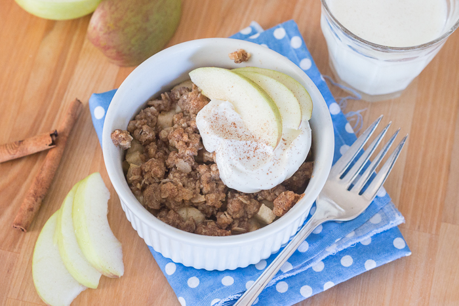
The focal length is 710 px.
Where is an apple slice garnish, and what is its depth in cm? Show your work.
Pixel: (96, 227)
Endpoints: (84, 179), (109, 276)
Size in the image = sqrt((109 - 84)**2 + (276 - 179)**2) = 100 px
Real size ~ 6.1 cm
Distance = focal length * real size / size in the image = 710 * 6.1 / 100 = 43.3 cm
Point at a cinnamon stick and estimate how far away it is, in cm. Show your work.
Pixel: (46, 171)
Endpoints: (19, 229), (78, 100)
Size in the image = sqrt((78 - 19)**2 + (229 - 100)**2) = 142 px
Real size ~ 9.1 cm
Distance = focal length * real size / size in the image = 710 * 9.1 / 142 = 45.5 cm
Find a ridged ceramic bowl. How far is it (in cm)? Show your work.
Pixel: (163, 81)
Endpoints: (183, 44), (240, 266)
Size in the image = sqrt((240 - 183)**2 + (266 - 44)**2) = 229 px
Real size ~ 13.3 cm
Distance = focal length * real size / size in the image = 710 * 13.3 / 229 = 41.2 cm
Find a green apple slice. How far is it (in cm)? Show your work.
Pixel: (73, 246)
Endpoints: (63, 200), (84, 285)
Size in the image = sqrt((84 - 63)**2 + (285 - 200)**2) = 88 px
Real size ~ 5.3 cm
Distance = focal length * real size / size in the image = 710 * 5.3 / 88 = 42.8 cm
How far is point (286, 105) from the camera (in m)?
0.397
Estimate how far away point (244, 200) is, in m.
0.407
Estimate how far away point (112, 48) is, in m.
0.476
